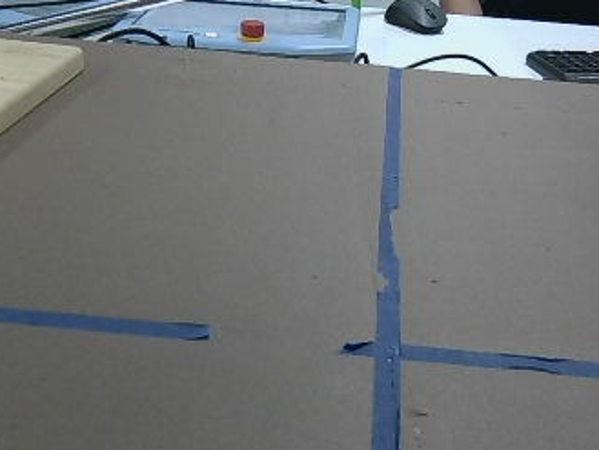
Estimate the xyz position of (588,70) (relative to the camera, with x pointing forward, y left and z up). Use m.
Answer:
(1.029, -0.360, 0.193)

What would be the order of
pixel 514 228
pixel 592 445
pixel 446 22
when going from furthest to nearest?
pixel 446 22 → pixel 514 228 → pixel 592 445

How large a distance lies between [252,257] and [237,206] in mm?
54

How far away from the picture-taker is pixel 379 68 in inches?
27.00

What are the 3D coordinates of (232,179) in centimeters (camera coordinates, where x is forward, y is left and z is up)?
(47.6, 3.8, 2.6)

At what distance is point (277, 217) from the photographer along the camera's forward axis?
1.435ft

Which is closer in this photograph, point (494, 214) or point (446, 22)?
point (494, 214)

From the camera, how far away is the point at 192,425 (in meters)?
0.293

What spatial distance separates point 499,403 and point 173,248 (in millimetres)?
171

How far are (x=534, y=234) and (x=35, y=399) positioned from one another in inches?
10.27

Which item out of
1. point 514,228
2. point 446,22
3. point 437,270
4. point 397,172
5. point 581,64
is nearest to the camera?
point 437,270

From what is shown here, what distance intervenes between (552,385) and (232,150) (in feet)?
0.853

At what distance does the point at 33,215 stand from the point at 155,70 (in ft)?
0.815

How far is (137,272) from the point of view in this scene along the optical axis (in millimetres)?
382

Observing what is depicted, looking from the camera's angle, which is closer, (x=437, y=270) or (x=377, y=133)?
(x=437, y=270)

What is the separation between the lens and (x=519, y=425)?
0.986ft

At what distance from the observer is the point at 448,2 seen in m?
1.661

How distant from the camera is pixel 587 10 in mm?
1531

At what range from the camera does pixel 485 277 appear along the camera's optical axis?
393 mm

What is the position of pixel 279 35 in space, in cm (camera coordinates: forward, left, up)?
(103.7, 2.4, 23.4)

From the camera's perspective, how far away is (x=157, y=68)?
650 millimetres

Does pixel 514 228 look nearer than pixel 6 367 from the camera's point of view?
No

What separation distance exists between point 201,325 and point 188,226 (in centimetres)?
8.9
